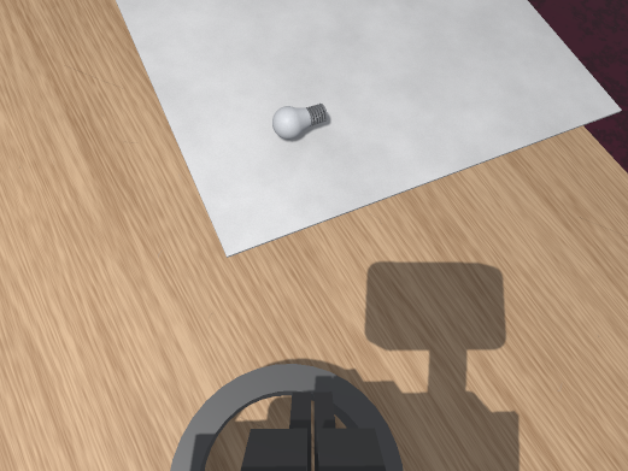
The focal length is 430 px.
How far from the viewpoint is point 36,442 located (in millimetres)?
191

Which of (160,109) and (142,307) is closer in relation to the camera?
(142,307)

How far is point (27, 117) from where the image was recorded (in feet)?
0.865

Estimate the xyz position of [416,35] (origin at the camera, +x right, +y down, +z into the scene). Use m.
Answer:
(0.078, -0.152, 0.339)

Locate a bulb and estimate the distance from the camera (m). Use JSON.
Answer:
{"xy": [297, 119], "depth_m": 0.266}

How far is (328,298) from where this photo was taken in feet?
0.789

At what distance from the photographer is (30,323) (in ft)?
0.698

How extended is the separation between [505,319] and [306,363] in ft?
0.389

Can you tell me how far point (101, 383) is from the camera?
0.674ft

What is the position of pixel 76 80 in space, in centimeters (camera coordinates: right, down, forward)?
(-15.2, -9.9, 28.0)

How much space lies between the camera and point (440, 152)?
29.4cm

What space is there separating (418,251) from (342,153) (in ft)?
0.259

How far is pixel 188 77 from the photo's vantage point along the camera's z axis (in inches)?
11.47

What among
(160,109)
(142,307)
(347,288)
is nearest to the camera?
(142,307)

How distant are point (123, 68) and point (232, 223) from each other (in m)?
0.136

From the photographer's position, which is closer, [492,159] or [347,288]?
[347,288]

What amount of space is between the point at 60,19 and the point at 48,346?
224 millimetres

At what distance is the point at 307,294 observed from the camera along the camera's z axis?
0.786ft
